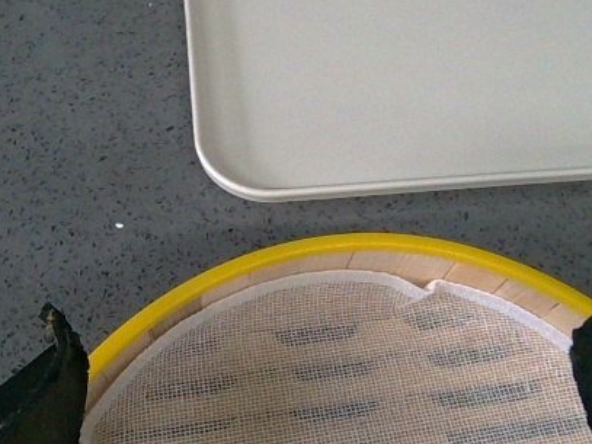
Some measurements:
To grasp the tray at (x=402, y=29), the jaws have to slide right.
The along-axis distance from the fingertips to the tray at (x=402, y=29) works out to 27.6 centimeters.
